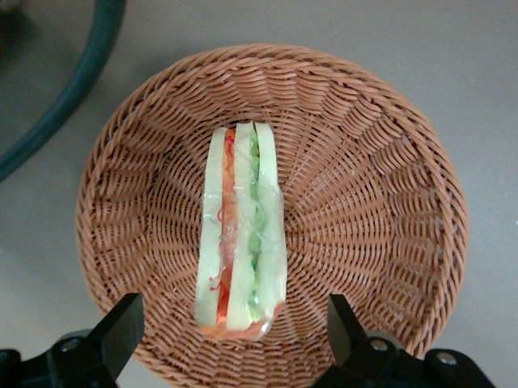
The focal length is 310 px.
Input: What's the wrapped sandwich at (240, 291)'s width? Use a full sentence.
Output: From the image, the width of the wrapped sandwich at (240, 291) is estimated at 0.051 m.
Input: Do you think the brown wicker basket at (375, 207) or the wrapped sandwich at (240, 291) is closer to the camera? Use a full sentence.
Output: Of the two, the brown wicker basket at (375, 207) and the wrapped sandwich at (240, 291), the one nearest the camera is the wrapped sandwich.
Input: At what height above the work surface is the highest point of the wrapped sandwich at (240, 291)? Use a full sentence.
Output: The top of the wrapped sandwich at (240, 291) is 0.134 m above the work surface.
